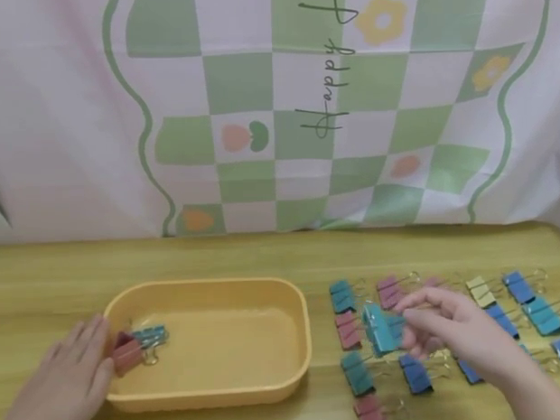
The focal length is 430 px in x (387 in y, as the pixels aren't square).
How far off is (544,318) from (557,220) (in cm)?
25.4

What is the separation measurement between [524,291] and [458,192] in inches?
7.32

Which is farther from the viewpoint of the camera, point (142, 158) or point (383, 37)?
point (142, 158)

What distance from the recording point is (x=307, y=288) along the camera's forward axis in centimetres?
65.0

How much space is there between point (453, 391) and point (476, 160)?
1.164 ft

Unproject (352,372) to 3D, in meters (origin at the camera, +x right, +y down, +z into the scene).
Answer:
(0.088, 0.217, 0.536)

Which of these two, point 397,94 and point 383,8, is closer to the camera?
point 383,8

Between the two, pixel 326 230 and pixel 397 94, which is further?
pixel 326 230

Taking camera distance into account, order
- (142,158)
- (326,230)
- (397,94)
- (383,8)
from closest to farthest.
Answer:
(383,8)
(397,94)
(142,158)
(326,230)

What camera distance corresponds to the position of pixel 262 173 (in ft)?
2.11

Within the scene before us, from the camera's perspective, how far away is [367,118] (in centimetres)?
57.4

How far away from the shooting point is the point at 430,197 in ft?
2.25

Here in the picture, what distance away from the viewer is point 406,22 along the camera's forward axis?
476 mm

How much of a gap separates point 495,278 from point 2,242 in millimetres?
776

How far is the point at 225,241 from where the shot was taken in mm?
746

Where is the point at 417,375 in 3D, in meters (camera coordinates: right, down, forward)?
(0.164, 0.219, 0.523)

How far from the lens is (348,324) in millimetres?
589

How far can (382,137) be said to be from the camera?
1.949ft

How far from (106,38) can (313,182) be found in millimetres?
347

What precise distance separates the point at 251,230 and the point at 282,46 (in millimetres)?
351

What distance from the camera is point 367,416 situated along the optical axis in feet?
1.63

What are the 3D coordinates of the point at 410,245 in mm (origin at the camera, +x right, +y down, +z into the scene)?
(218, 66, 716)

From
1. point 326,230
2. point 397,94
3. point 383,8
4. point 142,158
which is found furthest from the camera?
point 326,230
